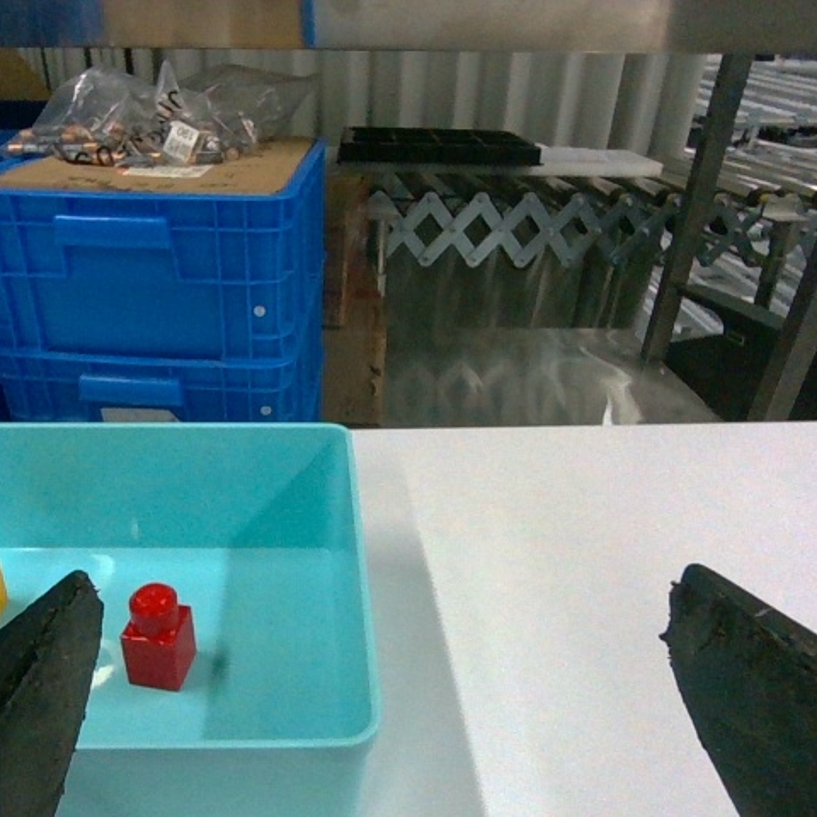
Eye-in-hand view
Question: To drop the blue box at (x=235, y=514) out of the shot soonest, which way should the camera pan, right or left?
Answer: right

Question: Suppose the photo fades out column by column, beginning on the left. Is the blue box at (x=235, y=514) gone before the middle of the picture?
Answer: yes

